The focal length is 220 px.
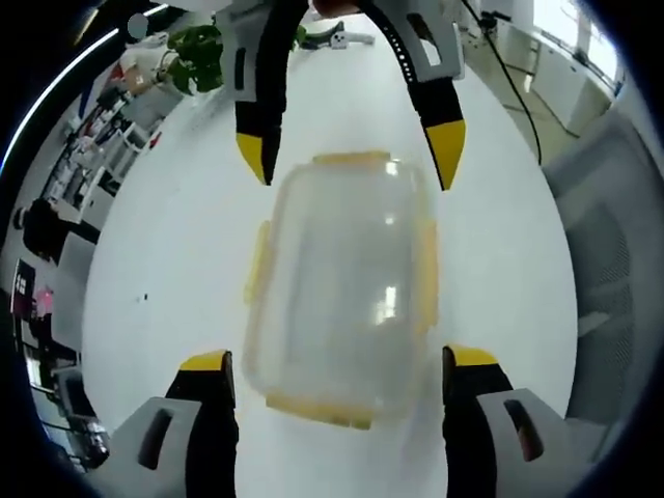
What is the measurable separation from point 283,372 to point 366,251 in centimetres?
13.7

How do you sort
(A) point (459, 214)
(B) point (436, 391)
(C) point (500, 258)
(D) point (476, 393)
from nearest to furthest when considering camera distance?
(D) point (476, 393), (B) point (436, 391), (C) point (500, 258), (A) point (459, 214)

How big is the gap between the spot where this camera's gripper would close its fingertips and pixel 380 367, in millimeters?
70

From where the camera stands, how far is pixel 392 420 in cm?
14.0

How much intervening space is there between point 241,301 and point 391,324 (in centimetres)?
15.1

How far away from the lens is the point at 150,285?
25.6 centimetres

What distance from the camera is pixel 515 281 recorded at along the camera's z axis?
158 mm

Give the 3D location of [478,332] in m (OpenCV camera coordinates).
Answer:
(0.121, 0.071, 0.152)

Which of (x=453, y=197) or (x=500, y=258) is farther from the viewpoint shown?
(x=453, y=197)

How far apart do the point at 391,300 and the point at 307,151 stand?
21.3cm

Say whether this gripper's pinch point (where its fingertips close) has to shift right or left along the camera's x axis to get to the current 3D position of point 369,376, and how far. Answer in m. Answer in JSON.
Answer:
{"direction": "right", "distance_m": 0.029}

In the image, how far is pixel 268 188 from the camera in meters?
0.261

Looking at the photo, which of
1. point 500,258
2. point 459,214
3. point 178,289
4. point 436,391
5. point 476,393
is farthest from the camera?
point 178,289

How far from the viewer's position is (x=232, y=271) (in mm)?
226

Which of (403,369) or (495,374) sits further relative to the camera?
(403,369)

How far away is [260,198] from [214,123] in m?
0.340

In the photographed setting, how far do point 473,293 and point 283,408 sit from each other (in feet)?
0.660

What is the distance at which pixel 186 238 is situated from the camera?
0.268 m

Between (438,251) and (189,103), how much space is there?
103.2 centimetres

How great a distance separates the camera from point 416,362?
0.512 ft

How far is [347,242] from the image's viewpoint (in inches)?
8.25

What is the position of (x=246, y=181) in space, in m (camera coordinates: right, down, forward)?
(-0.127, -0.096, 0.278)

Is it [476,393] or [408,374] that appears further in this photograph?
[408,374]

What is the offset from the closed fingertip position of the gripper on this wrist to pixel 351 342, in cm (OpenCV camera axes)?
(1.4, 2.8, 5.0)

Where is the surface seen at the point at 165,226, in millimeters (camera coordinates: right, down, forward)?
(-300, -41, 296)

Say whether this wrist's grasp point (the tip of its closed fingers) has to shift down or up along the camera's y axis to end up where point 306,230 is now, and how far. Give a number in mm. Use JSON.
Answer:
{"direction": "up", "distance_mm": 70}

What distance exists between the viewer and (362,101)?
0.975 feet
